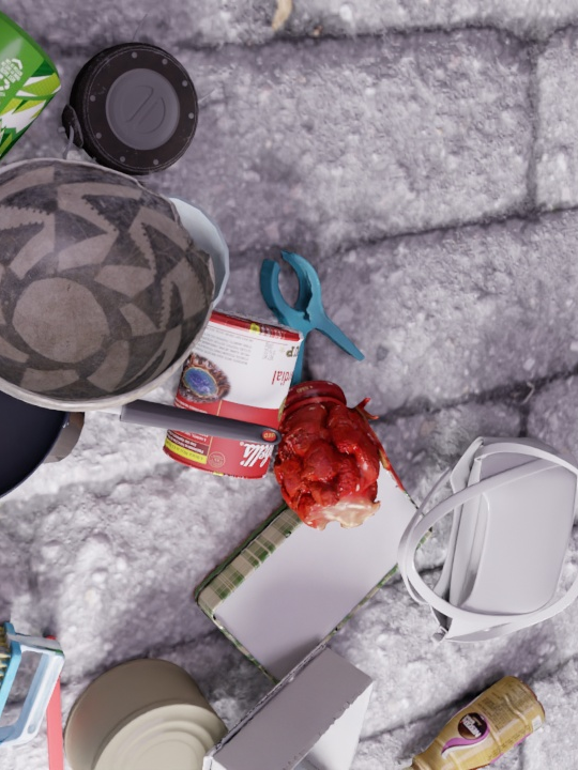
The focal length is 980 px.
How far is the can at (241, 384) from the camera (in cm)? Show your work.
Opposite edges: (249, 318), (209, 472)
Real size ≈ 12.5 cm
Size in the image = √((249 − 209)² + (472 − 318)²) = 159 px
Distance = focal length × real size / size in the image = 980 × 12.5 / 159 = 77.0 cm
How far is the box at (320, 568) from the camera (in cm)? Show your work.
Opposite edges: (227, 638), (394, 477)
Real size ≈ 20.6 cm
Size in the image = √((394 − 227)² + (638 − 477)²) = 232 px
Distance = focal length × real size / size in the image = 980 × 20.6 / 232 = 87.0 cm
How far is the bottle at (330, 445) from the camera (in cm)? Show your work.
Opposite edges: (321, 380), (321, 530)
Real size ≈ 12.2 cm
Size in the image = 530 − 380 = 150 px
Distance = focal length × real size / size in the image = 980 × 12.2 / 150 = 79.7 cm
